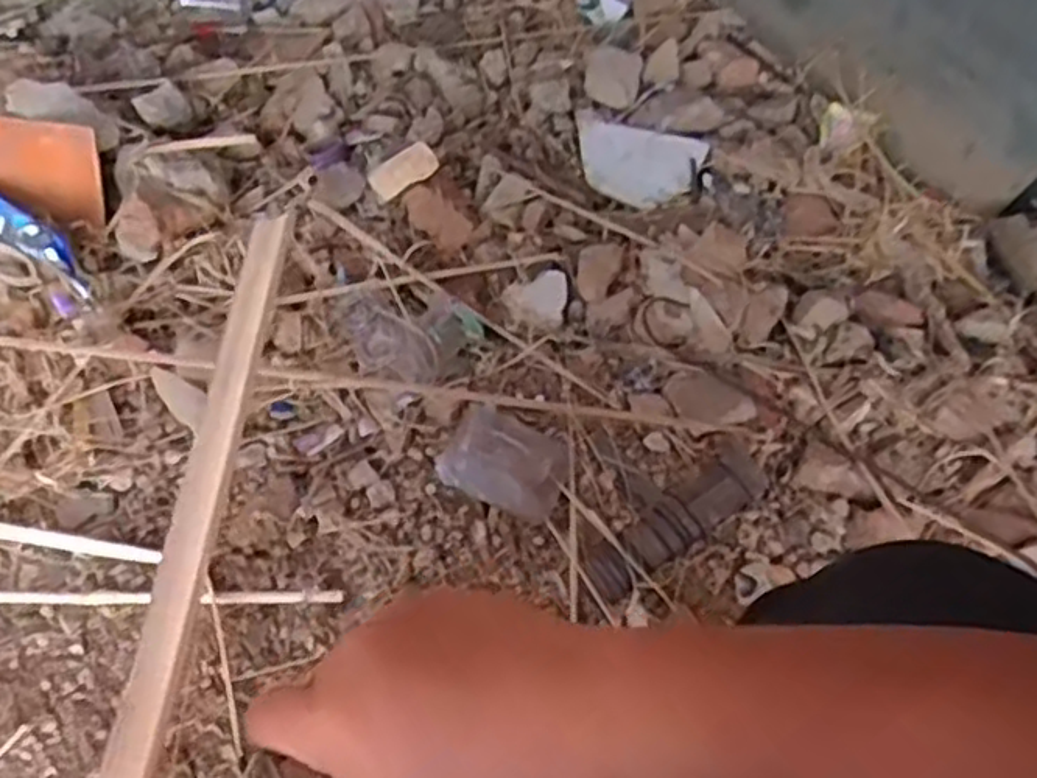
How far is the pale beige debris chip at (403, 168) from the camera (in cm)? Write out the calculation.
Edge pixels: (371, 189), (434, 152)
Real size ≈ 8.3 cm
Size in pixels = sqrt((434 - 371)^2 + (189 - 152)^2) = 73 px
Focal length ≈ 920 px
Depth = focal length * real size / size in pixels = 920 * 8.3 / 73 = 104.6 cm
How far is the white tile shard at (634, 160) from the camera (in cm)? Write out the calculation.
Edge pixels: (576, 122), (708, 156)
Real size ≈ 17.3 cm
Size in pixels = sqrt((708 - 576)^2 + (156 - 122)^2) = 136 px
Depth = focal length * real size / size in pixels = 920 * 17.3 / 136 = 117.0 cm
